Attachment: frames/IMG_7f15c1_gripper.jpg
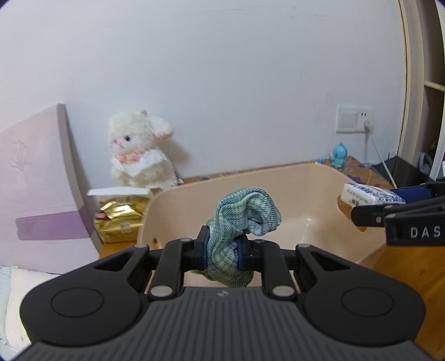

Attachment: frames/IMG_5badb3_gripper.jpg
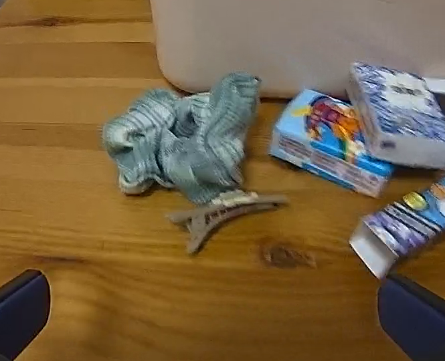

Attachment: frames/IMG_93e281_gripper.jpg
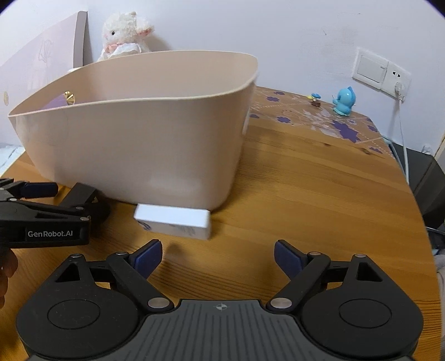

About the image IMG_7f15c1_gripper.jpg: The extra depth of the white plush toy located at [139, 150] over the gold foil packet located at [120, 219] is 6.1 cm.
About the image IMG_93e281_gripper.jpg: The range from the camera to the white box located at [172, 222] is 15.7 cm.
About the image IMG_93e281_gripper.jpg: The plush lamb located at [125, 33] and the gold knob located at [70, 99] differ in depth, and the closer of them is the gold knob.
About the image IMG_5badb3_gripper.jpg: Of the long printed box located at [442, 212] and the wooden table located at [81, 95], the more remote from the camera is the wooden table.
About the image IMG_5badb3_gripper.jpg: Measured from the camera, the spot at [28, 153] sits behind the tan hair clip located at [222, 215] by 4.2 cm.
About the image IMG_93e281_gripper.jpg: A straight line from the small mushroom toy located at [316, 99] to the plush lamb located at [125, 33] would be 47.9 cm long.
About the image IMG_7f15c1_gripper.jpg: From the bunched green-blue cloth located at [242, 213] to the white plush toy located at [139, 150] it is 36.4 cm.
